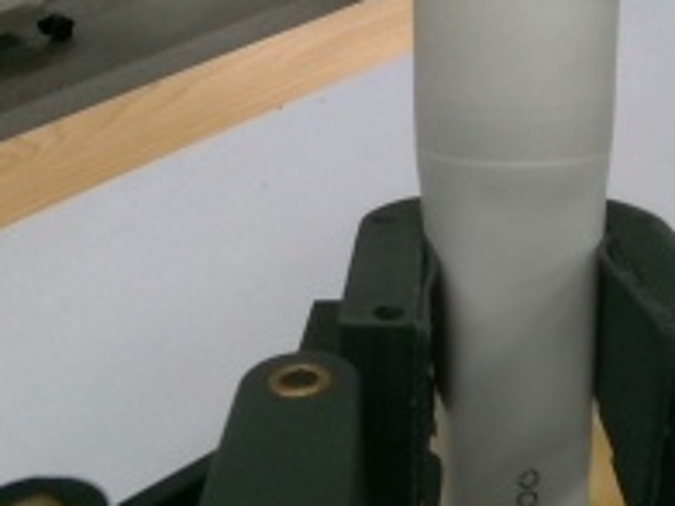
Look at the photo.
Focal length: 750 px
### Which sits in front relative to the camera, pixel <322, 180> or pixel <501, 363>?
Pixel <501, 363>.

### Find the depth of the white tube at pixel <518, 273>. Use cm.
8.6 centimetres.

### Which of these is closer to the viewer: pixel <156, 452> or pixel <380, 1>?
Pixel <156, 452>.

